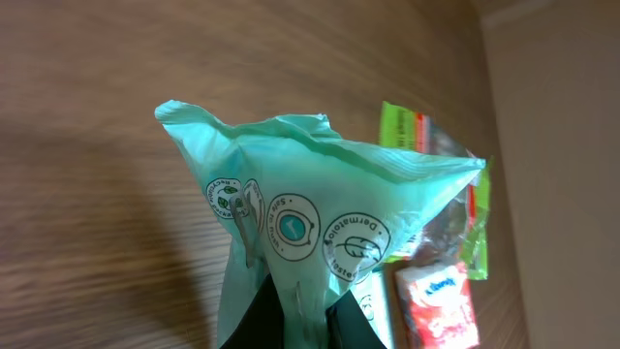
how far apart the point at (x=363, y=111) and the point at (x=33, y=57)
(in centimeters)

20.7 centimeters

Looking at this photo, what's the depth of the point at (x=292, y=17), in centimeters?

21.1 centimeters

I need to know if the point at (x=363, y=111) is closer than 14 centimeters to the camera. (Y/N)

N

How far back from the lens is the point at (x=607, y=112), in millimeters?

491 millimeters

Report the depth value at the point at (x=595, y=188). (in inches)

19.6 inches

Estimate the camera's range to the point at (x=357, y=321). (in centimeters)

6.4 centimeters

